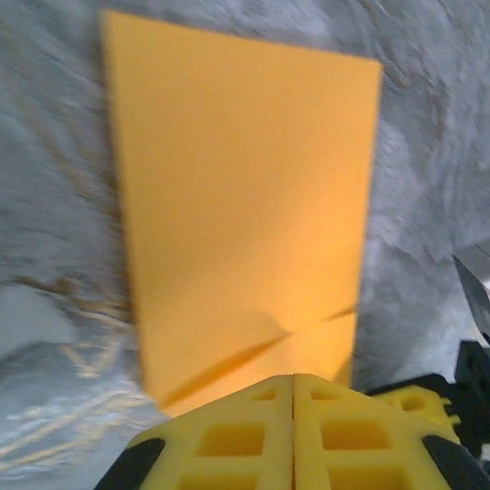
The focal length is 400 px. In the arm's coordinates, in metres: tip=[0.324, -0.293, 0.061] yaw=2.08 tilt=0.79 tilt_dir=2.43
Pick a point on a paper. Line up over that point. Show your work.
Paper: pixel (244, 137)
Spot straight below the gripper: (191, 337)
Error right in the image ≈ 0.021 m
Error up in the image ≈ 0.062 m
Image right, in the arm's axes = (cos(yaw), sin(yaw)) = (cos(2.08), sin(2.08)) = (-0.487, 0.873)
Image up, in the arm's axes = (-sin(yaw), cos(yaw)) = (-0.873, -0.487)
Move = error right × image right + error up × image up = 0.021 × (-0.487, 0.873) + 0.062 × (-0.873, -0.487) = (-0.064, -0.012) m
Goal = tip + move = (0.324, -0.293) + (-0.064, -0.012) = (0.260, -0.305) m
Length of the move = √((-0.064)² + (-0.012)²) = 0.065 m
Lined up already (within 0.02 m)? 0.065 ≥ 0.02, so no
